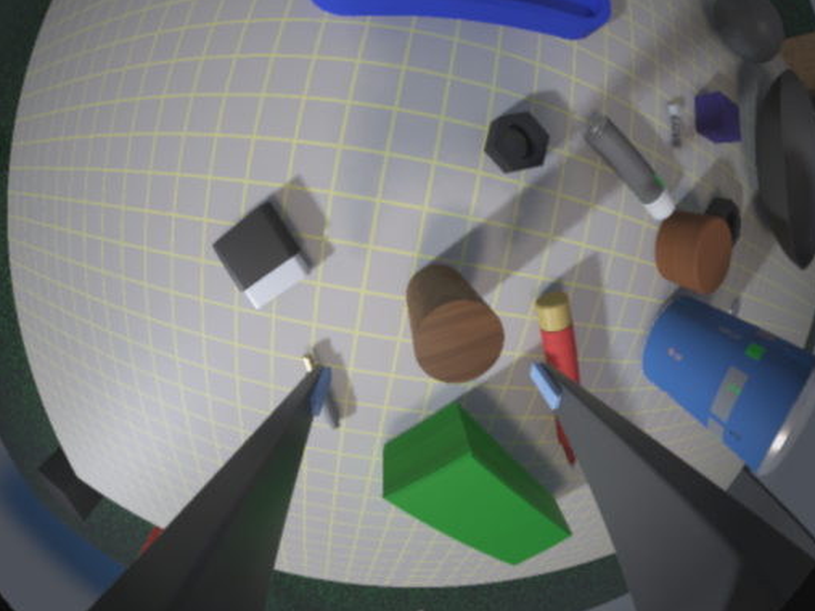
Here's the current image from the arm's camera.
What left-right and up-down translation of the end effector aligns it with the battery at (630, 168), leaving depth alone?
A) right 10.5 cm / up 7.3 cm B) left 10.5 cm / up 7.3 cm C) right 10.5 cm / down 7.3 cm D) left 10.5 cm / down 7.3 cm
A) right 10.5 cm / up 7.3 cm
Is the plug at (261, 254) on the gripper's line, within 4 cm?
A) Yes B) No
B) No
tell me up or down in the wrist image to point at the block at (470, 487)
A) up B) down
B) down
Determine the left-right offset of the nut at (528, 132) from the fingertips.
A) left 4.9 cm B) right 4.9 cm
B) right 4.9 cm
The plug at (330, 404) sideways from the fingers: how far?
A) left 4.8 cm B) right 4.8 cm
A) left 4.8 cm
